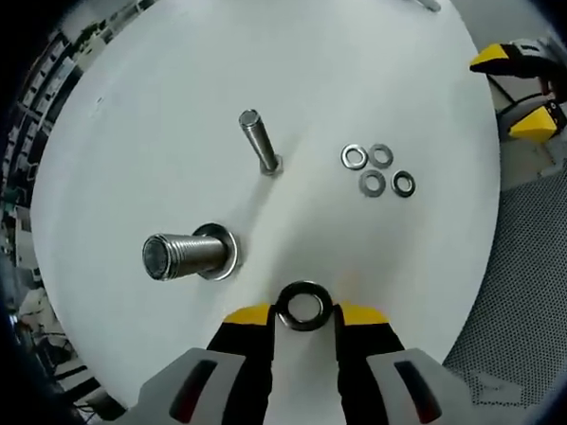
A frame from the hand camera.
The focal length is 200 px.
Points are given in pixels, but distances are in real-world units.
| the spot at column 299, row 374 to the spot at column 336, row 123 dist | 0.191 meters. |
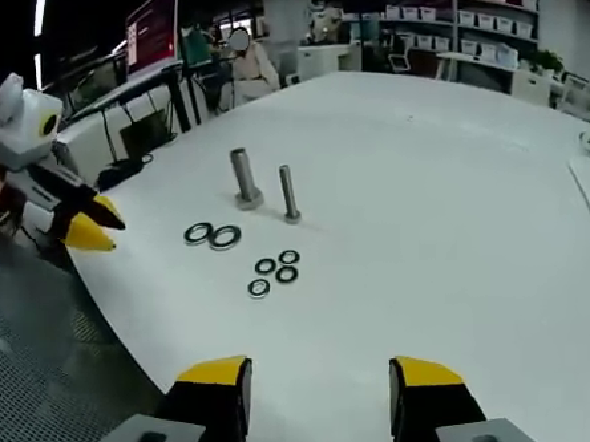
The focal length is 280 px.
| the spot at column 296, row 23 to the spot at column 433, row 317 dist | 5.061 meters. |
